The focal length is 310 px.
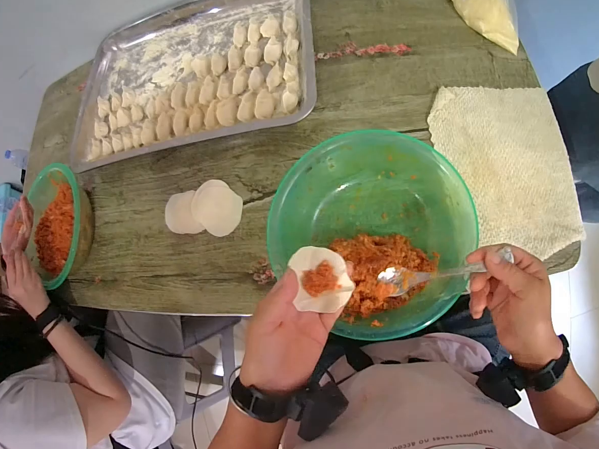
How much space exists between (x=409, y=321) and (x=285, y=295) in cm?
14.2

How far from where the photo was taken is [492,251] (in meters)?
0.257

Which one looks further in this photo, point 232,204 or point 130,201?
point 130,201

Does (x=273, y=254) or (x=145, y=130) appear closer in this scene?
(x=273, y=254)

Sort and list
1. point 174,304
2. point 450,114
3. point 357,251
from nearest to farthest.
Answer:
point 357,251, point 450,114, point 174,304

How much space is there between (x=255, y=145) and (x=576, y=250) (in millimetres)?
525

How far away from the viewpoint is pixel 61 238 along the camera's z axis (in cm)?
46.6

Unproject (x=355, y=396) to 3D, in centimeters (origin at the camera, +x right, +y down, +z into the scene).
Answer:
(5.7, 19.4, 30.7)

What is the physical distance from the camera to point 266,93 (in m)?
0.442

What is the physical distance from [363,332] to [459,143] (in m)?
0.286

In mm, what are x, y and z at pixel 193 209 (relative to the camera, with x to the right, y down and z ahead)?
(-162, -21, 456)

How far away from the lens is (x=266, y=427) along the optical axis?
0.866 feet

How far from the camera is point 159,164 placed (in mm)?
490

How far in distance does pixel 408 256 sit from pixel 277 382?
0.220 metres

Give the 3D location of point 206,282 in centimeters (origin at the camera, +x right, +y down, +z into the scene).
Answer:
(-13.9, 8.6, 44.5)

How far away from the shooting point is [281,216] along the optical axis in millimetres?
358

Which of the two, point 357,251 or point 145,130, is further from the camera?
point 145,130

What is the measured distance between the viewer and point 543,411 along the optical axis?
0.229 meters

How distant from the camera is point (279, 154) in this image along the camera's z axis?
0.447 metres

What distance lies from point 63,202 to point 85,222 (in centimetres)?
9.8

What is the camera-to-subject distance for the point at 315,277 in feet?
0.994

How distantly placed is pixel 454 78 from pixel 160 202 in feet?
1.686

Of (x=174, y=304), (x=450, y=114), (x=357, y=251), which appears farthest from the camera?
(x=174, y=304)
